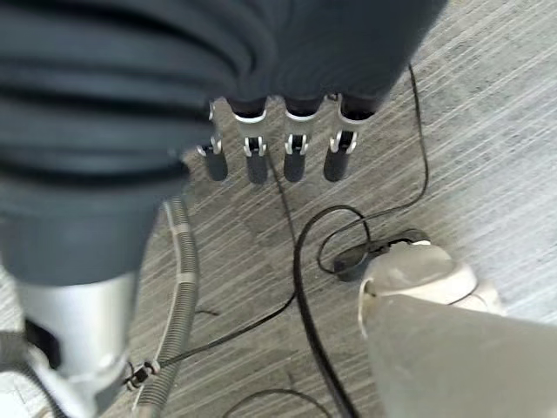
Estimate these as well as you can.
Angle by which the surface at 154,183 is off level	52 degrees
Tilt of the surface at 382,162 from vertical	90 degrees
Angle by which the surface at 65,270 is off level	48 degrees
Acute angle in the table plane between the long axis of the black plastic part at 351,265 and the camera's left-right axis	34 degrees
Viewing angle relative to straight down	10 degrees
